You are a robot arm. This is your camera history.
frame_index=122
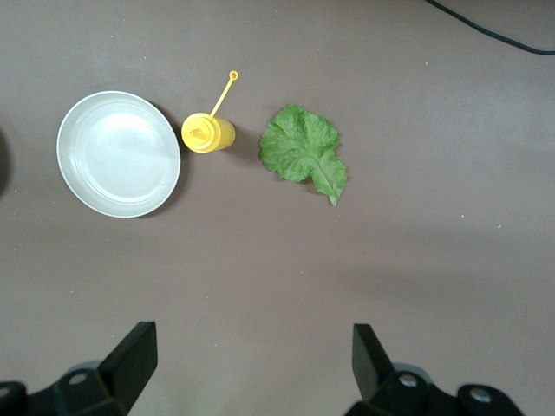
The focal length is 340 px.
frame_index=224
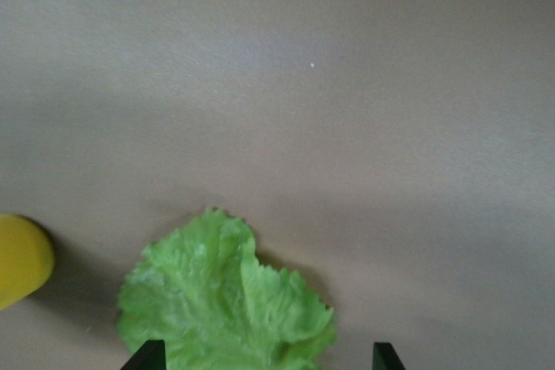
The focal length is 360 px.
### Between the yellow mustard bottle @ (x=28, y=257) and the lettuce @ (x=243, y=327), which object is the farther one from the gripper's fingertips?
The yellow mustard bottle

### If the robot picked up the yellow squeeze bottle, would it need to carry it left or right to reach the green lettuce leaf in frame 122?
Right

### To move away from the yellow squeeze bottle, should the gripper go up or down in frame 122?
Down

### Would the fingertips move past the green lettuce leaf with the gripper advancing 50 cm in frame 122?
Yes

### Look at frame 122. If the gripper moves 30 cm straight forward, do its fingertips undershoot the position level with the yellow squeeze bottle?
No

